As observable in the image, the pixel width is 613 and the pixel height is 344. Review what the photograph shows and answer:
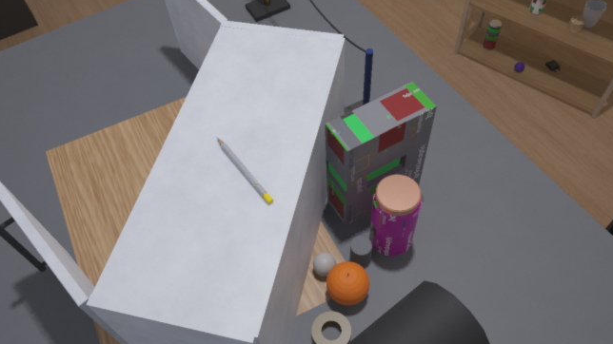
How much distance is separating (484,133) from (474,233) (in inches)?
9.06

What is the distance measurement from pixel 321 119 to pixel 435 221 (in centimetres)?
31.4

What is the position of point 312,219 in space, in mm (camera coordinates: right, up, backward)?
(10, -77, -868)

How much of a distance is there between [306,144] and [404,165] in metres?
0.221

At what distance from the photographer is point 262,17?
1.286 m

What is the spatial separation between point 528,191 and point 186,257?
2.112 feet

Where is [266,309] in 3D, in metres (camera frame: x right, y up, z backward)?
(-0.048, -0.163, -0.627)

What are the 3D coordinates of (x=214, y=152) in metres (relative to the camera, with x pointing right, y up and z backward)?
(-0.131, 0.028, -0.763)

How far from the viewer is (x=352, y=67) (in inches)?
46.68

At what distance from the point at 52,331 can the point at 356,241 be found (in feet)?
1.721

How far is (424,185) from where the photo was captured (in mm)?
999

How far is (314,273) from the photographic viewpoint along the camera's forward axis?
90.8cm

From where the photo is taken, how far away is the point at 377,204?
82.5cm

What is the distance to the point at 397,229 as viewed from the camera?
0.836 meters

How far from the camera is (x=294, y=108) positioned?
2.635 ft

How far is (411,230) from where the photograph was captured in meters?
0.859

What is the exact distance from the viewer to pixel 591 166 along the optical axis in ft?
6.788
